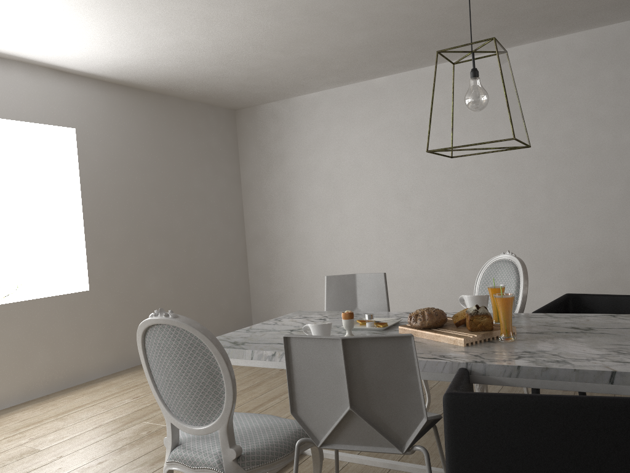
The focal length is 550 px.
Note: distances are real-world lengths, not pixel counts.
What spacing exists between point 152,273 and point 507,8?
3.48 m

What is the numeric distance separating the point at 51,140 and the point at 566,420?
14.5 ft

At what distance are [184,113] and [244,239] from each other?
149cm

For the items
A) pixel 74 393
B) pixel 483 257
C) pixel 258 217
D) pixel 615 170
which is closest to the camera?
pixel 74 393

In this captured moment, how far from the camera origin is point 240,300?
229 inches

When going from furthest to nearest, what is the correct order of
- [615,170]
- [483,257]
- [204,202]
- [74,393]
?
[204,202]
[483,257]
[615,170]
[74,393]

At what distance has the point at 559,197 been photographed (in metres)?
4.34

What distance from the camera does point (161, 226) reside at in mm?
4925

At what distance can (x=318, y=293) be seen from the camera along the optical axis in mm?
5532

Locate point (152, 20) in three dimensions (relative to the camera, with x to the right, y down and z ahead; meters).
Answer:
(-0.99, -1.32, 3.33)

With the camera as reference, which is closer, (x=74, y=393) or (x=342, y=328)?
(x=342, y=328)

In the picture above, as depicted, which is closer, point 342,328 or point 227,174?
point 342,328

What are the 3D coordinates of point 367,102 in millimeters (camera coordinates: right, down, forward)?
(496, -1262, 5144)

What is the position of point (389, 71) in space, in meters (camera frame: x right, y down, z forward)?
(0.67, -1.48, 4.89)

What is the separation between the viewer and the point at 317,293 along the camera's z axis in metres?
5.54

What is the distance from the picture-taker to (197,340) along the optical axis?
1.56m

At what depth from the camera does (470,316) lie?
1.96 metres

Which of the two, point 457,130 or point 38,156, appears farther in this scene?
point 457,130

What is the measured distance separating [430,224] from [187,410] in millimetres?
3588

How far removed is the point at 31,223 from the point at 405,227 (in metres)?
3.15

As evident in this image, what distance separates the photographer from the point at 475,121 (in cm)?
465

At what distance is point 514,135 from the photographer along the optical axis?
70.9 inches

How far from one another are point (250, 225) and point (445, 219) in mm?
2166
